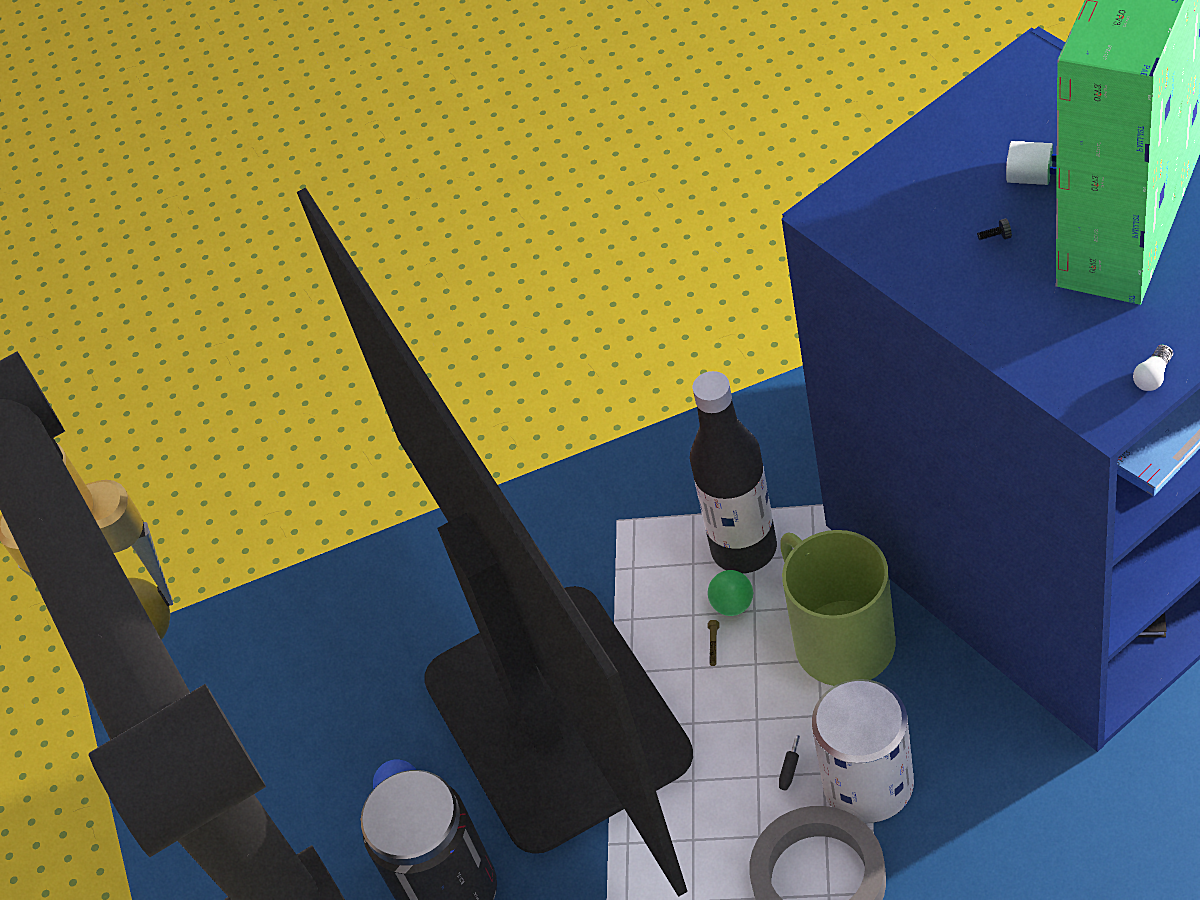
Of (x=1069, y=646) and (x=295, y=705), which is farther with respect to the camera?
(x=295, y=705)

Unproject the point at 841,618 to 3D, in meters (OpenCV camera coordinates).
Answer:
(0.194, 0.135, 1.662)

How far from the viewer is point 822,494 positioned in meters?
1.809

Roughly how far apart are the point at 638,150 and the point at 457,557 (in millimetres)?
1997

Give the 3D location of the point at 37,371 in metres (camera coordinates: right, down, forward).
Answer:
(-0.920, -0.128, 3.382)

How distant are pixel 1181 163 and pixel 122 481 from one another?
6.970ft

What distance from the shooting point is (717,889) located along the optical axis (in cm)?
165.6

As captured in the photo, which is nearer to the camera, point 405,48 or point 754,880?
point 754,880

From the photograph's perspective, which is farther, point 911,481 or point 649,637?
point 649,637

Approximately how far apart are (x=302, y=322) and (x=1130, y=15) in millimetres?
2209

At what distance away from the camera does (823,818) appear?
65.02 inches

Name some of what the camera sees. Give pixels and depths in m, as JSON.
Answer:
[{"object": "monitor", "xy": [520, 631], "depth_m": 1.615}, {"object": "mug", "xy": [838, 588], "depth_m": 1.778}]

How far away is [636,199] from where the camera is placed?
3.385 m

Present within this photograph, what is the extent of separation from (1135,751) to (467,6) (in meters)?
2.425

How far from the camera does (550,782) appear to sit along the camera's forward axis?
172.9cm

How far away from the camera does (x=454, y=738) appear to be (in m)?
1.778

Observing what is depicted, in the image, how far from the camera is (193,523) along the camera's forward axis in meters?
3.135

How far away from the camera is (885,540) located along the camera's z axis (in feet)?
5.766
